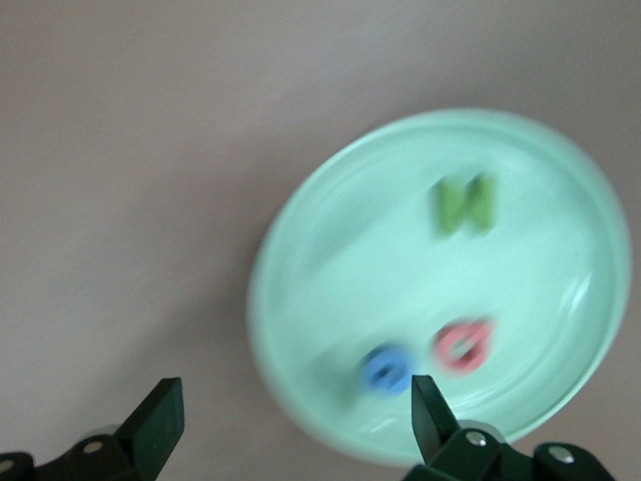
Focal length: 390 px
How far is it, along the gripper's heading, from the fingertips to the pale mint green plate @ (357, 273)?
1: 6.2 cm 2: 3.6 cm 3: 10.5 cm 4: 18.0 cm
1: 6.2 cm
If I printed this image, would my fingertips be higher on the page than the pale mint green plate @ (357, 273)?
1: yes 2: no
2: no
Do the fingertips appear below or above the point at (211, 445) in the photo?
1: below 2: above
2: above
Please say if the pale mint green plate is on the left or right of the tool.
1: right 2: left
1: right
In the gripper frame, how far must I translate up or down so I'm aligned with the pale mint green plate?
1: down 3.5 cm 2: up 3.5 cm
2: up 3.5 cm
